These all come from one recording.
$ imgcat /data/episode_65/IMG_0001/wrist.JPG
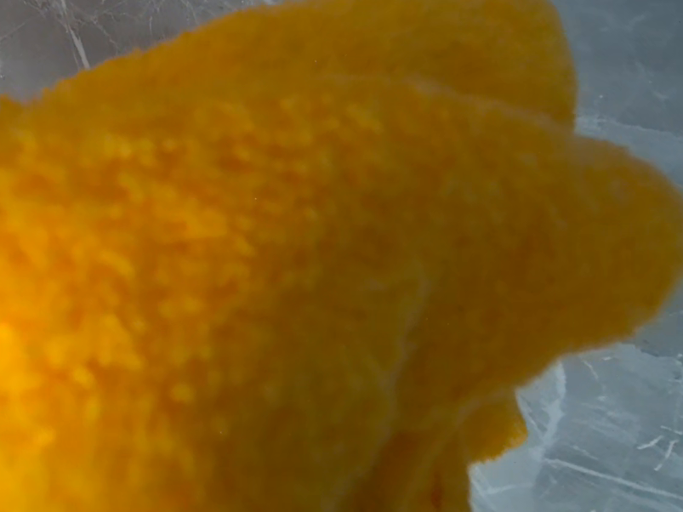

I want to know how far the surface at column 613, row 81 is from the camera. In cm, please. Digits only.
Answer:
26.3
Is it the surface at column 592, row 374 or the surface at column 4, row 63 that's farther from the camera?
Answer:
surface at column 4, row 63
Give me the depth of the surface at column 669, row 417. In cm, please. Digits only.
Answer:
26.1
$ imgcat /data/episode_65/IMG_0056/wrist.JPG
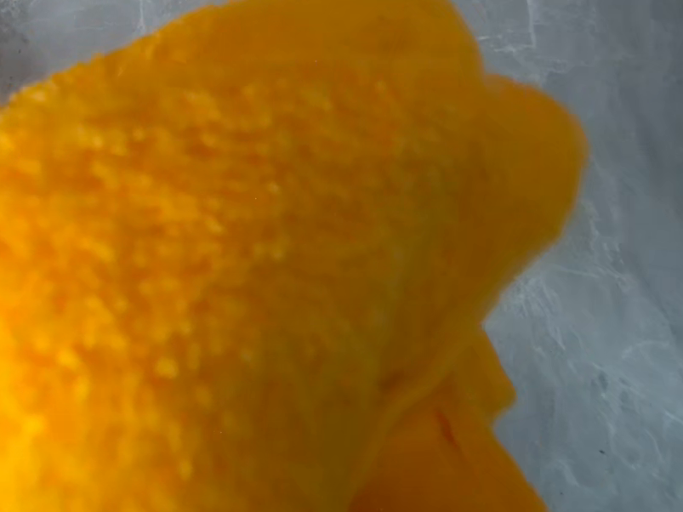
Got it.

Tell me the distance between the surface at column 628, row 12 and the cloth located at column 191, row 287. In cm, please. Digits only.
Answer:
33.5
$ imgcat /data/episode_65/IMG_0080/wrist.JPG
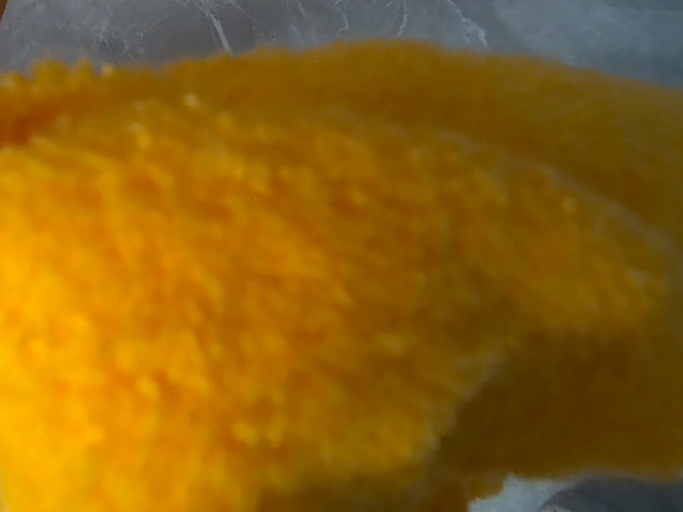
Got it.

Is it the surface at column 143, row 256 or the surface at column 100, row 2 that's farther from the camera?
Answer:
surface at column 100, row 2
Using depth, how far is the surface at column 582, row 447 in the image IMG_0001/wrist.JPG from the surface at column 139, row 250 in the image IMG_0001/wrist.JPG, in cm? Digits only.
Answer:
25.4
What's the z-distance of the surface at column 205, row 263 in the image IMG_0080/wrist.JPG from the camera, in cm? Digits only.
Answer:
4.4
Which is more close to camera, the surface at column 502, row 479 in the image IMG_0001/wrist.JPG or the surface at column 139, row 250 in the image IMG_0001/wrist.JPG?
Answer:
surface at column 139, row 250 in the image IMG_0001/wrist.JPG
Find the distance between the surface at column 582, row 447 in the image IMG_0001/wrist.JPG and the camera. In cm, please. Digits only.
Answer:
27.1
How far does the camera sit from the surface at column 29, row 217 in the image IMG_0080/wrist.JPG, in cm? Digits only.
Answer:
4.1
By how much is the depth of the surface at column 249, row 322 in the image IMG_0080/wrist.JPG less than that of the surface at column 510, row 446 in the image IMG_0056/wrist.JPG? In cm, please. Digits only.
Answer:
29.0
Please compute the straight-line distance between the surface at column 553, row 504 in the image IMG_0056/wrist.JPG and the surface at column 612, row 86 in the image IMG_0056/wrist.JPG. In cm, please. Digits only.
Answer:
19.4
